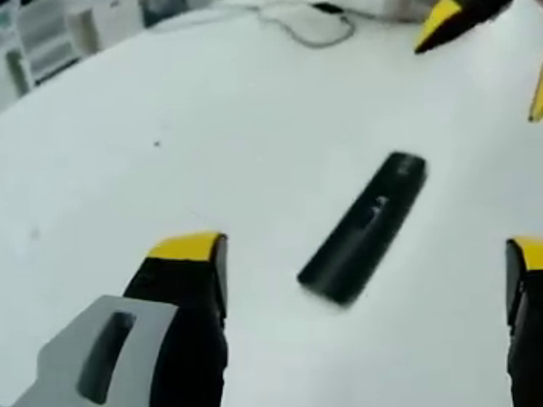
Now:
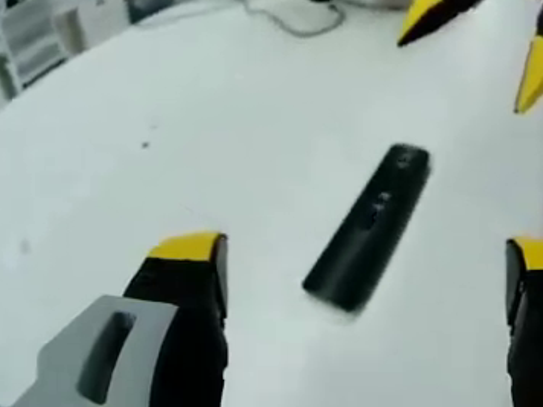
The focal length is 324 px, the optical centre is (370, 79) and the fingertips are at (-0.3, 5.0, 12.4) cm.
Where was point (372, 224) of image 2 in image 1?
[368, 224]
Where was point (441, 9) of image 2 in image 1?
[459, 20]
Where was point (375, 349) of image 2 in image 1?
[370, 346]
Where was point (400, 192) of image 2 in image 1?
[396, 197]
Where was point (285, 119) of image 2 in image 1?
[293, 125]
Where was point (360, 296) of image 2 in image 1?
[353, 289]
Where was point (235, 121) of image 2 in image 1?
[244, 125]
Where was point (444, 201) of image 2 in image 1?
[440, 207]
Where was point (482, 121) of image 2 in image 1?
[490, 130]
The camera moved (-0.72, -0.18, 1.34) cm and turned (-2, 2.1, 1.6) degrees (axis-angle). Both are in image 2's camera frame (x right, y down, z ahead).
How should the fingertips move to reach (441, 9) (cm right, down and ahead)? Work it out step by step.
In image 1: (459, 20)
Lens distortion: small
Corrected for the turn = (459, 20) rotated by (2, -2.1, -1.6) degrees = (445, 7)
Shift in x = 445 - 441 = 4 px, too small to triangulate
Estimated depth ≈ 23.0 cm
Right of the camera ≈ 5.2 cm
Down from the camera ≈ -5.1 cm
Offset = (right, down, depth) - fingertips = (5.2, -5.1, 23.0) - (-0.3, 5.0, 12.4) = (5.5, -10.1, 10.6) cm
Between the fingers? no
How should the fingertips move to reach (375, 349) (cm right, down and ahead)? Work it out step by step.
In image 1: (370, 346)
Lens distortion: too large to triangulate
Estimated depth ≈ 13.6 cm
Right of the camera ≈ 0.3 cm
Down from the camera ≈ 15.4 cm
Offset = (right, down, depth) - fingertips = (0.3, 15.4, 13.6) - (-0.3, 5.0, 12.4) = (0.6, 10.4, 1.2) cm
Between the fingers? no
